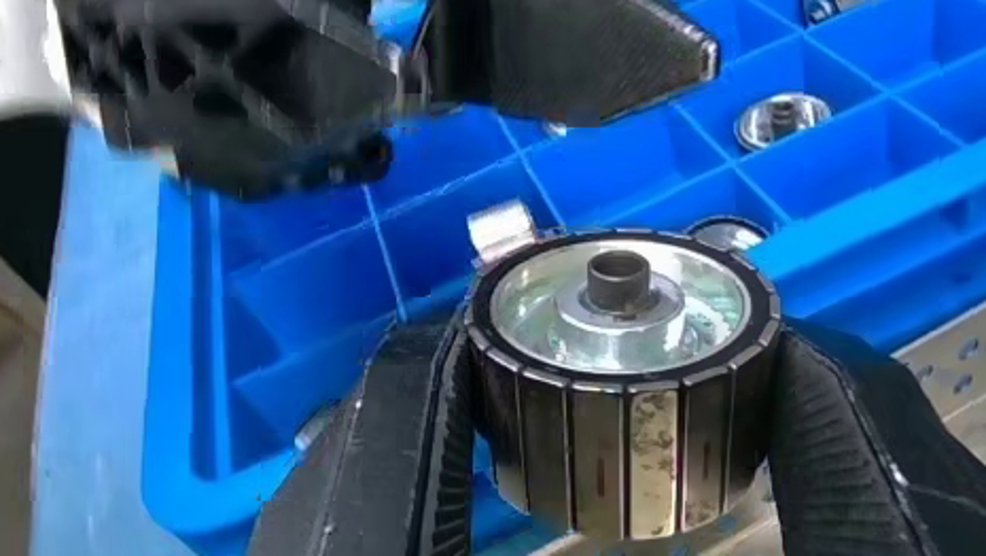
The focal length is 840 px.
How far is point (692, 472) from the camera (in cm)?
8.5
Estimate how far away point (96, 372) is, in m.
0.305
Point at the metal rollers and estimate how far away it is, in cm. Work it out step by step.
Pixel: (622, 385)
Opposite edges: (476, 387), (766, 387)
Size in pixels = 766 - 476 = 290 px
True size ≈ 3.0 cm
Distance = focal length × true size / size in pixels = 840 × 3.0 / 290 = 8.7 cm
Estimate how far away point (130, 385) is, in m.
0.293
